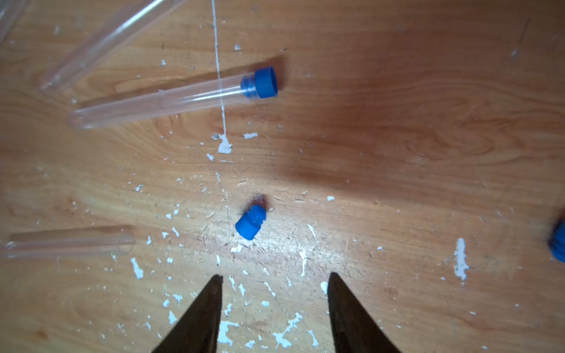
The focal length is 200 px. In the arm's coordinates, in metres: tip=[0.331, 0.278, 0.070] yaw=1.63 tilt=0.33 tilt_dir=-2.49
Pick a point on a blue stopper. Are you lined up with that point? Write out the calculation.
Blue stopper: at (248, 226)
Where the gripper would land: (291, 230)
Offset right in the image: about -0.029 m
Offset up in the image: about 0.008 m
Image right, in the arm's axes = (cos(yaw), sin(yaw)) = (cos(1.63), sin(1.63)) = (-0.059, 0.998)
Image up, in the arm's axes = (-sin(yaw), cos(yaw)) = (-0.998, -0.059)
Move = offset right * image right + offset up * image up = -0.029 * (-0.059, 0.998) + 0.008 * (-0.998, -0.059) = (-0.006, -0.029) m
New position = tip + move = (0.331, 0.278) + (-0.006, -0.029) = (0.325, 0.249) m
Length of the move = sqrt((-0.006)^2 + (-0.029)^2) = 0.030 m
Lined up (within 0.02 m)? 0.030 >= 0.02, so no
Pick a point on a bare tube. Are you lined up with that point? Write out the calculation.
Bare tube: at (130, 21)
Where the gripper would land: (291, 230)
Offset right in the image: about -0.116 m
Offset up in the image: about 0.137 m
Image right, in the arm's axes = (cos(yaw), sin(yaw)) = (cos(1.63), sin(1.63)) = (-0.059, 0.998)
Image up, in the arm's axes = (-sin(yaw), cos(yaw)) = (-0.998, -0.059)
Move = offset right * image right + offset up * image up = -0.116 * (-0.059, 0.998) + 0.137 * (-0.998, -0.059) = (-0.130, -0.124) m
New position = tip + move = (0.331, 0.278) + (-0.130, -0.124) = (0.201, 0.154) m
Length of the move = sqrt((-0.130)^2 + (-0.124)^2) = 0.180 m
Lined up (within 0.02 m)? 0.180 >= 0.02, so no
